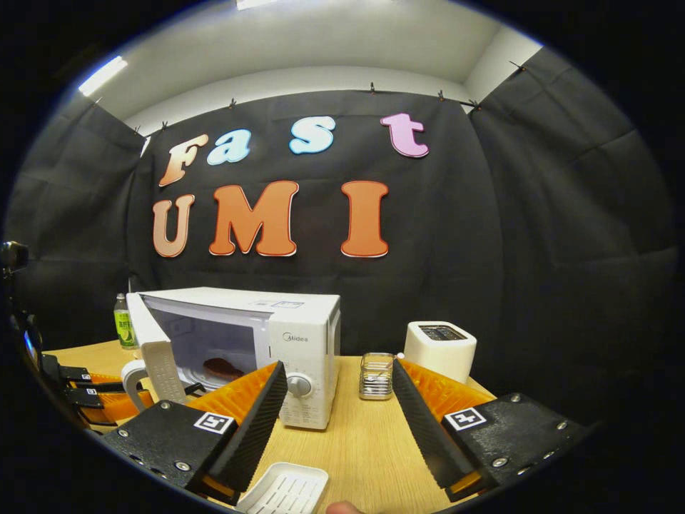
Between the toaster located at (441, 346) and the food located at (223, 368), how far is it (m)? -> 0.455
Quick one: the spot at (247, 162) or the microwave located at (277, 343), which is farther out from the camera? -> spot at (247, 162)
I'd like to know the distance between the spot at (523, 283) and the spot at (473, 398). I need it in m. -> 0.715
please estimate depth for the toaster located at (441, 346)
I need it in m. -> 0.332
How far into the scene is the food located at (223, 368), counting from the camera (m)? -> 0.402
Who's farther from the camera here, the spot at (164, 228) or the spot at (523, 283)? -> spot at (164, 228)
